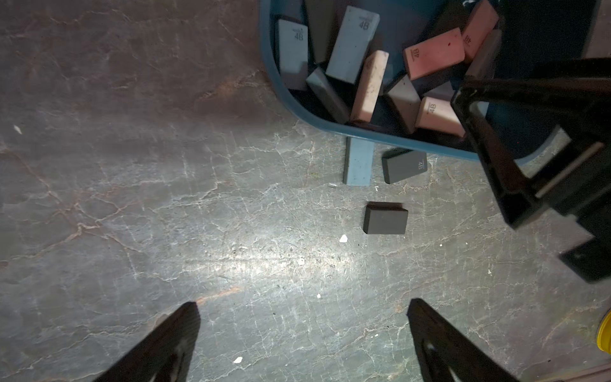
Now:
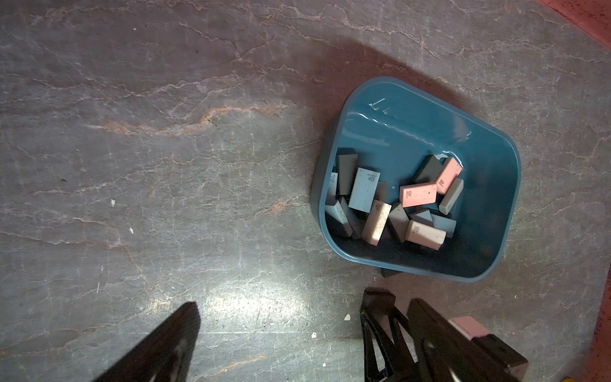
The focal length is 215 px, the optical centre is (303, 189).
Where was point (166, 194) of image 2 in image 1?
[54, 74]
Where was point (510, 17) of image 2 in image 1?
out of view
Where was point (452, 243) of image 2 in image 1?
hidden
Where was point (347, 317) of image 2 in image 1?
[344, 238]
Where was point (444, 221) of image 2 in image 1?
hidden
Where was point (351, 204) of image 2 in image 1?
[330, 70]
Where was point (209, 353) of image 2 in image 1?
[167, 287]
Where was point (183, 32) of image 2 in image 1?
out of view
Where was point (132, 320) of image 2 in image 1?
[54, 250]
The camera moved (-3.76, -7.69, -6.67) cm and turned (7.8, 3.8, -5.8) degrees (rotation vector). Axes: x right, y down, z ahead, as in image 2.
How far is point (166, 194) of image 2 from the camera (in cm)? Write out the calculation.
Match in image 1: (54, 74)
Lens distortion: small, but non-square pixels can throw off triangulation
Estimated depth ≈ 21.2 cm
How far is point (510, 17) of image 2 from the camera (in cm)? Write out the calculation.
Match in image 1: out of view, so can't triangulate
Estimated depth ≈ 31.7 cm
